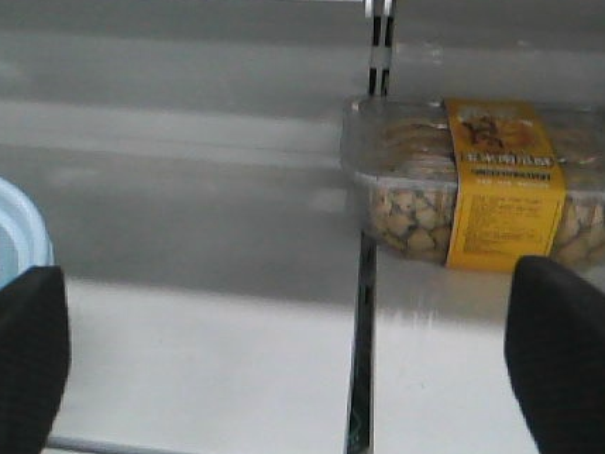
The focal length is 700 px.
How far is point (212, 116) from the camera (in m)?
0.695
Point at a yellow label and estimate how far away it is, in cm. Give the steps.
Location: (509, 202)
Edges: (458, 186), (565, 185)
Apparent size = √((565 − 458)² + (186 − 185)²) = 107 px
Real size ≈ 7.3 cm
Depth = focal length × real size ÷ apparent size = 700 × 7.3 ÷ 107 = 47.8 cm
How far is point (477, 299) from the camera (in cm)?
51.8
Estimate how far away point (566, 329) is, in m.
0.100
